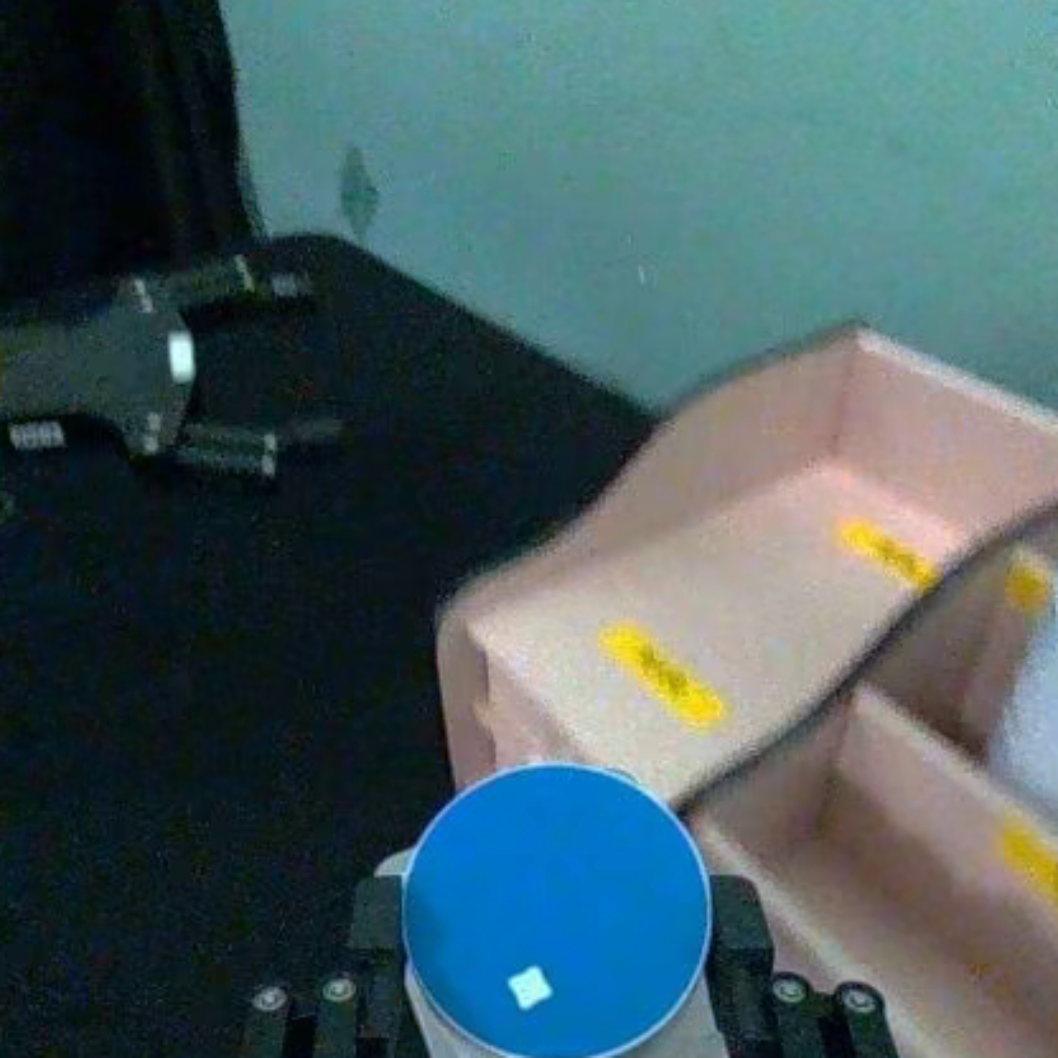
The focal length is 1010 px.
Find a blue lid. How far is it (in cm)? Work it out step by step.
Location: (553, 888)
Opposite edges: (403, 915), (708, 915)
Apparent size = 708 - 403 = 305 px
Real size ~ 4.6 cm
Depth = focal length * real size / apparent size = 1010 * 4.6 / 305 = 15.2 cm
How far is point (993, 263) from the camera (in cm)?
39.6
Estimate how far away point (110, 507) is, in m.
0.545
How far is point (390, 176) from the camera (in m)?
0.750
